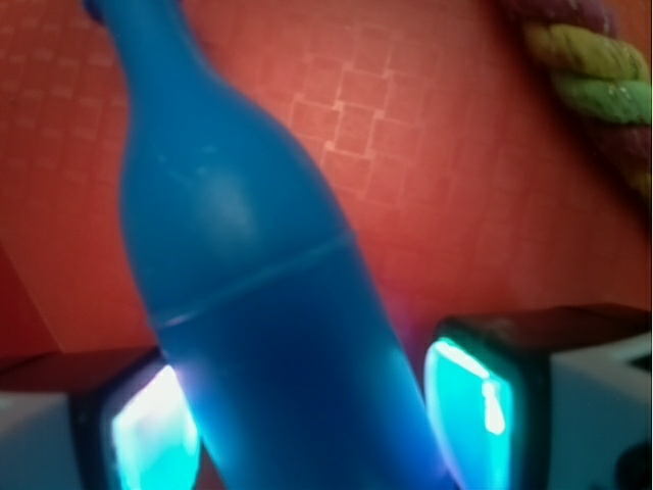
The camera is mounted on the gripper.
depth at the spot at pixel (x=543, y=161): 6.7 centimeters
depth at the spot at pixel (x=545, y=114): 6.6 centimeters
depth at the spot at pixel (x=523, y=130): 6.6 centimeters
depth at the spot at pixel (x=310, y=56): 6.8 centimeters
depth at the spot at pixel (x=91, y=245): 7.2 centimeters
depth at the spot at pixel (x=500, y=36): 6.6 centimeters
